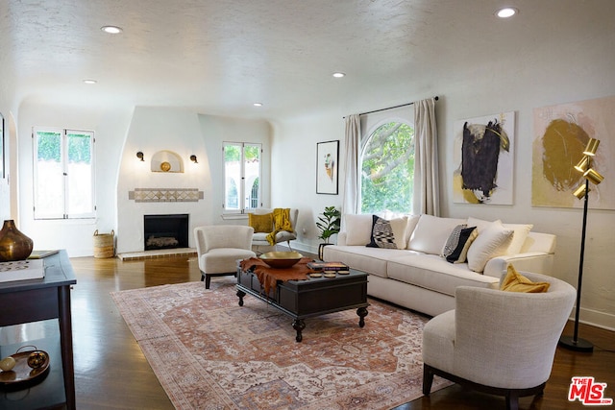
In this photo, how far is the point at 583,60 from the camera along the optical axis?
3.90 m

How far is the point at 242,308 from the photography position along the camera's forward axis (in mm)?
4273

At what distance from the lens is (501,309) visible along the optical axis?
7.18ft

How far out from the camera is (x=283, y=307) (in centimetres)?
353

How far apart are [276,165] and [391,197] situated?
3.46 metres

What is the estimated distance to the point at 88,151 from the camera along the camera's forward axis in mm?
7379

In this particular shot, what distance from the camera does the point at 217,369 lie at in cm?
288

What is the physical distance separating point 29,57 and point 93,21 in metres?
1.51

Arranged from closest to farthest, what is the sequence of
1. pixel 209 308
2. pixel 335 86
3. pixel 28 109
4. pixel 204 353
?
pixel 204 353
pixel 209 308
pixel 335 86
pixel 28 109

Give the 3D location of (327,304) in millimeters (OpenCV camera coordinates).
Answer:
(171, 866, 3553)

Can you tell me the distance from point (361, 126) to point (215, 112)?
299cm

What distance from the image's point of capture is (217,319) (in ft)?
13.0

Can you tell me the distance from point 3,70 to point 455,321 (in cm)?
499

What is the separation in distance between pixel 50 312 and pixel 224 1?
7.75 feet

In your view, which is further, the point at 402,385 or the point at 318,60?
the point at 318,60

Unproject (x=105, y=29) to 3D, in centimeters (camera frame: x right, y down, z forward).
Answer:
(-176, -153, 356)

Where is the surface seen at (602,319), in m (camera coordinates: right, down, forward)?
(2.78, 1.07, 3.85)

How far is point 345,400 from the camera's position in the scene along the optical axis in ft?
8.07

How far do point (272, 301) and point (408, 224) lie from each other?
2.35 m

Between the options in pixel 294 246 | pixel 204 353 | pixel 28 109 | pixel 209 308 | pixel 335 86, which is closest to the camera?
pixel 204 353

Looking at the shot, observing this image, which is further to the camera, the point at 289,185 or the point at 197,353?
the point at 289,185

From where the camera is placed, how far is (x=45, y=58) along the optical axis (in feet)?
14.4

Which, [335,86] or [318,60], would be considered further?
[335,86]
